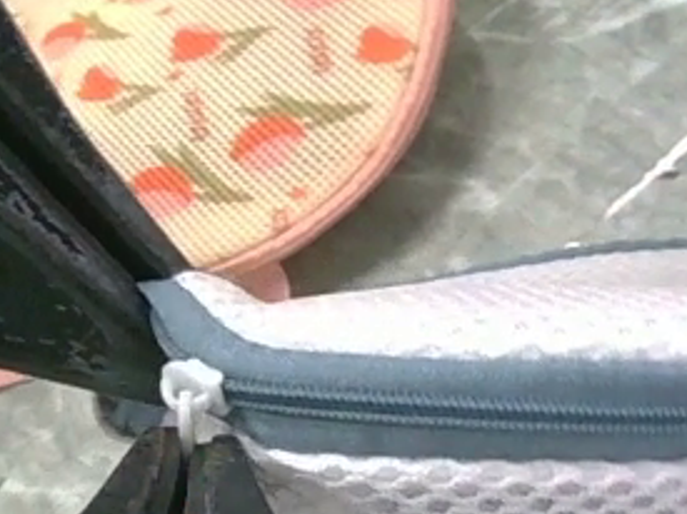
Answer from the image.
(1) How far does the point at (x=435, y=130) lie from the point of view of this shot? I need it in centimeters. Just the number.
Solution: 44.0
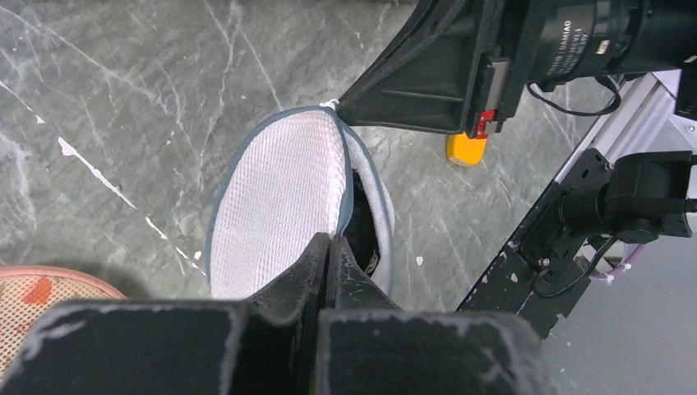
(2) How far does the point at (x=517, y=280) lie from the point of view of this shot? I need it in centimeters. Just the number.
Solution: 44.3
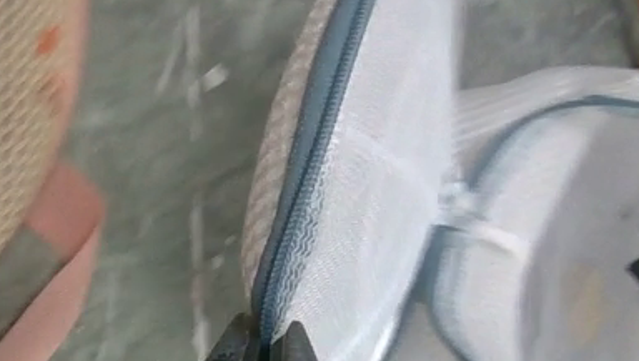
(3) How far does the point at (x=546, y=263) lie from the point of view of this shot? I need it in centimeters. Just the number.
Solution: 29.5
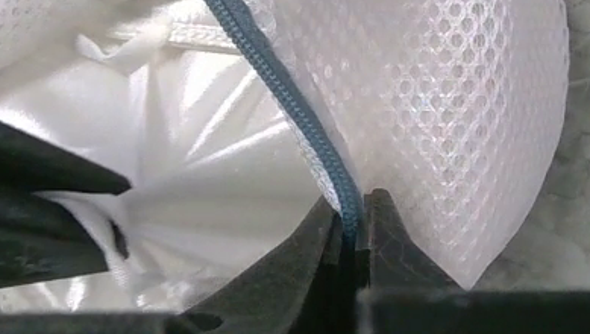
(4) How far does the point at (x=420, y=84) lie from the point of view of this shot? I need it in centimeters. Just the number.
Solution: 13.7
